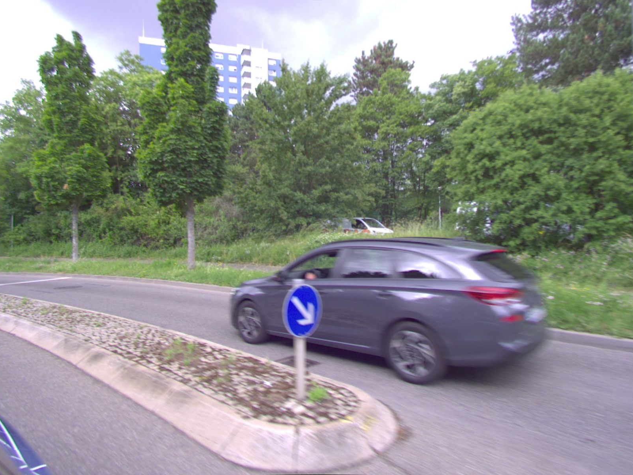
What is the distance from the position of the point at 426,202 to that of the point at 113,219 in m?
22.8

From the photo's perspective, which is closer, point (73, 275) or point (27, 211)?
point (73, 275)

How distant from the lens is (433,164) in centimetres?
2928

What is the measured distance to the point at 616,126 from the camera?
9.92 m

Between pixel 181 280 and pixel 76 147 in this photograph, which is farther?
pixel 76 147

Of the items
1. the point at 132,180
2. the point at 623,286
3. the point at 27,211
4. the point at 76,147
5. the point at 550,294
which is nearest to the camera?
the point at 623,286

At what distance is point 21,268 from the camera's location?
840 inches

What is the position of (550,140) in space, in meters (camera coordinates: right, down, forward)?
(6.74, -2.72, 11.29)

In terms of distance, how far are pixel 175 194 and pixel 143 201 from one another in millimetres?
17984

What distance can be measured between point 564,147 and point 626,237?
9.33 feet

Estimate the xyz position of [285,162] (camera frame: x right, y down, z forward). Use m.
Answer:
(-1.66, -3.84, 20.70)

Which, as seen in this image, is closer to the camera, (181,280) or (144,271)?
(181,280)

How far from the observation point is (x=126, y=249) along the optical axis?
24.8 metres

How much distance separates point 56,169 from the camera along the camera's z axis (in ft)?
64.1

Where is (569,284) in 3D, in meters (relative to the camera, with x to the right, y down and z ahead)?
(2.02, 0.36, 3.15)

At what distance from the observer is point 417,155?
97.8 feet

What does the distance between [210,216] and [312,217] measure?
22.0 ft

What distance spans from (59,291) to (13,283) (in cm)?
490

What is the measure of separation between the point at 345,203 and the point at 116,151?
17.6 m

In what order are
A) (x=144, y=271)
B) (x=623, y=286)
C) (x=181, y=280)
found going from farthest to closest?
1. (x=144, y=271)
2. (x=181, y=280)
3. (x=623, y=286)

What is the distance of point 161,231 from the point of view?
24463mm

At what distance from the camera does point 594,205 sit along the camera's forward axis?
10261mm

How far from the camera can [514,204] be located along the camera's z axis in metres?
12.5
